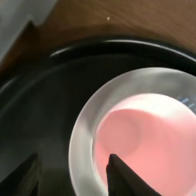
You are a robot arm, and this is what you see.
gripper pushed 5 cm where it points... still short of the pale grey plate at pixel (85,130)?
yep
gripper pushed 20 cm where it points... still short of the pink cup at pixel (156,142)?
nope
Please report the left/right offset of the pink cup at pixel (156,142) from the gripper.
97 mm to the right
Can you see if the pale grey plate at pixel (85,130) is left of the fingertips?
nope
